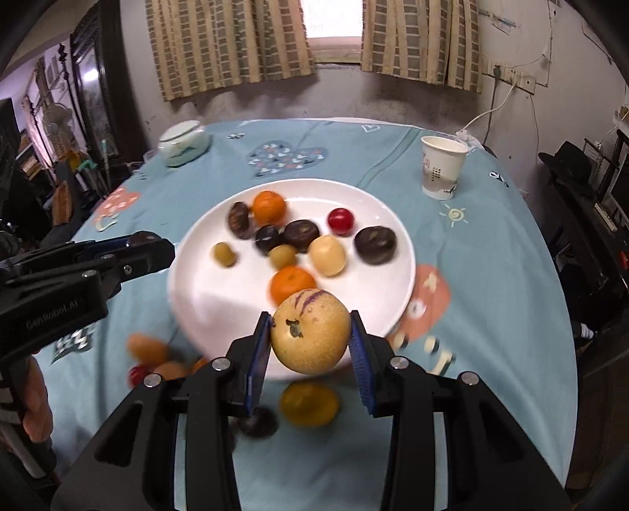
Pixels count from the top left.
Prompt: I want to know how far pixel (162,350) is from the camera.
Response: 18.3 cm

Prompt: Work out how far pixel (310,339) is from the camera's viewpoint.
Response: 9.7 cm

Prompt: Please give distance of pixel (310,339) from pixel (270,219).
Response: 20.5 cm

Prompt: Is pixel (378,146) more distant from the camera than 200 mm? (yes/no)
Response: Yes

